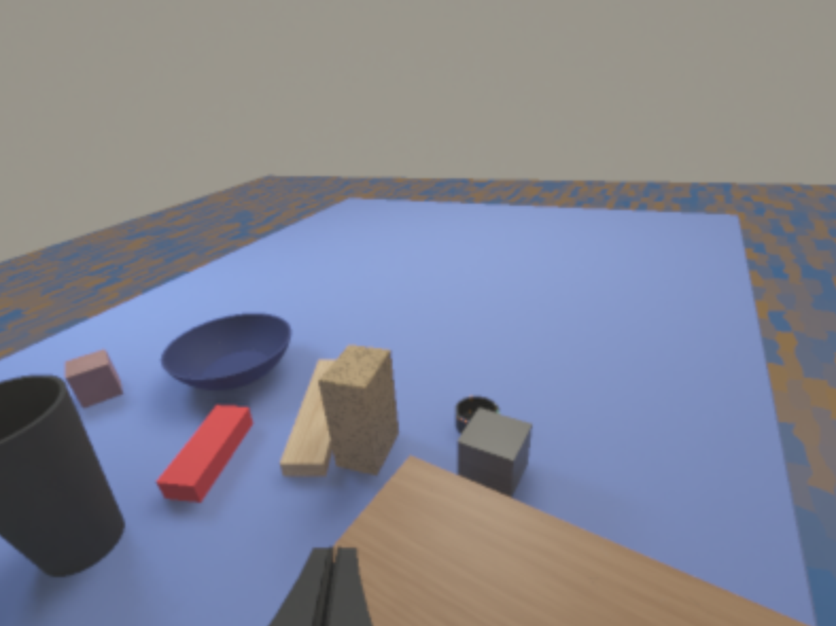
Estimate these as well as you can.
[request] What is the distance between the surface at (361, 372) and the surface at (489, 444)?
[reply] 4 inches
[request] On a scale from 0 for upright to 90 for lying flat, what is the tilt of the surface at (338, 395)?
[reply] 1°
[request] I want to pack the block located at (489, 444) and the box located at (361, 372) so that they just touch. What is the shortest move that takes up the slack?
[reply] 2 inches
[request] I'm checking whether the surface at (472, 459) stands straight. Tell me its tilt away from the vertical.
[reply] 1°
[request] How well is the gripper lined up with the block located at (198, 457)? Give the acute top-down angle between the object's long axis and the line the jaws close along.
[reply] 77°
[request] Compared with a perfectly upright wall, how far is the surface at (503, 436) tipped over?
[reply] 90°
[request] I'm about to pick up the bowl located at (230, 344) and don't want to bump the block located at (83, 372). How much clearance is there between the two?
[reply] 2 inches
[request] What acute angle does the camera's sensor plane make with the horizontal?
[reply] 63°
